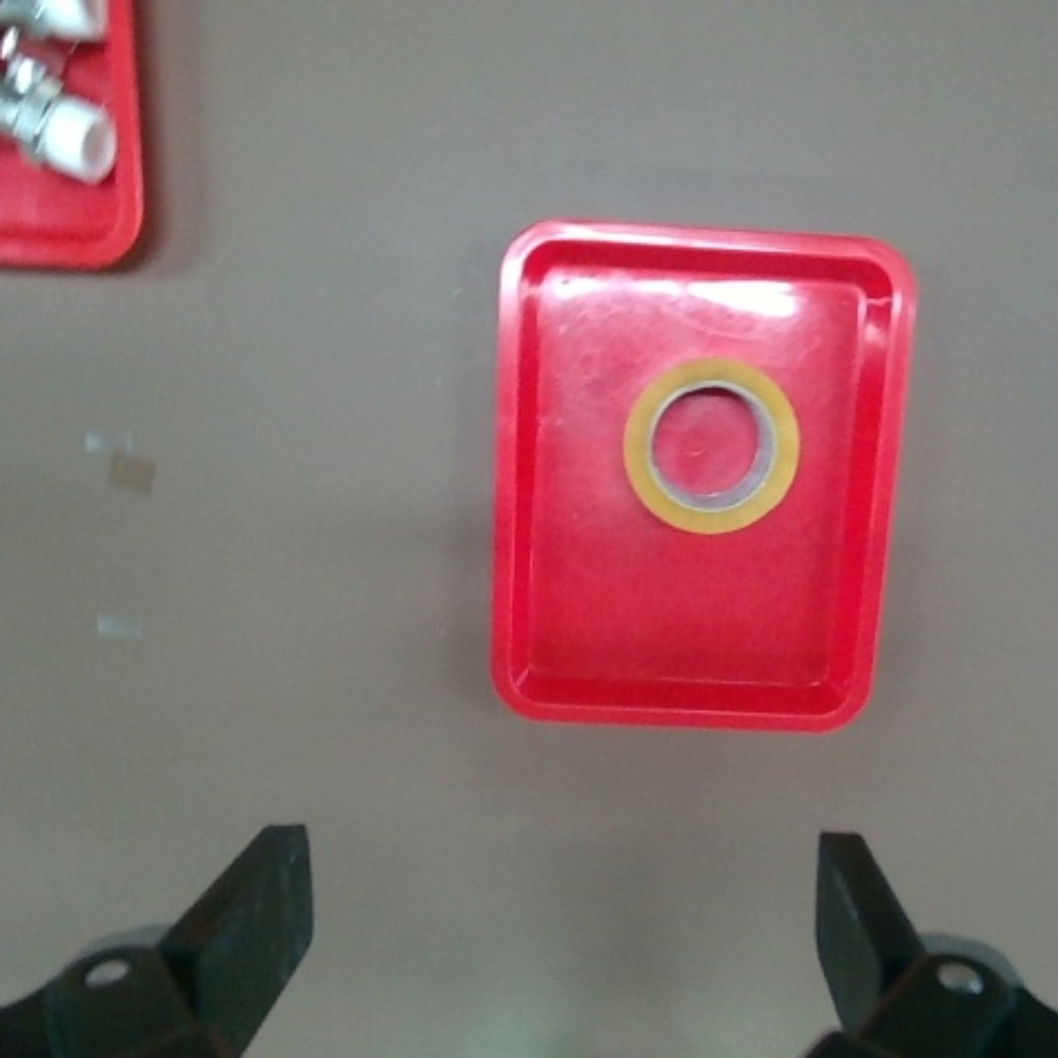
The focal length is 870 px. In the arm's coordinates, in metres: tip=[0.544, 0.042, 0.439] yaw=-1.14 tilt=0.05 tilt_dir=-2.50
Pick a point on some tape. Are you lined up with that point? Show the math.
Tape: at (725, 511)
Spot straight below the gripper: (601, 520)
Offset right in the image ≈ 0.081 m
Offset up in the image ≈ 0.010 m
Image right, in the arm's axes = (cos(yaw), sin(yaw)) = (cos(-1.14), sin(-1.14)) = (0.418, -0.909)
Image up, in the arm's axes = (-sin(yaw), cos(yaw)) = (0.909, 0.418)
Move = offset right × image right + offset up × image up = 0.081 × (0.418, -0.909) + 0.010 × (0.909, 0.418) = (0.043, -0.069) m
New position = tip + move = (0.544, 0.042) + (0.043, -0.069) = (0.587, -0.027) m
Length of the move = √(0.043² + (-0.069)²) = 0.081 m
Lined up (within 0.02 m)? 0.081 ≥ 0.02, so no
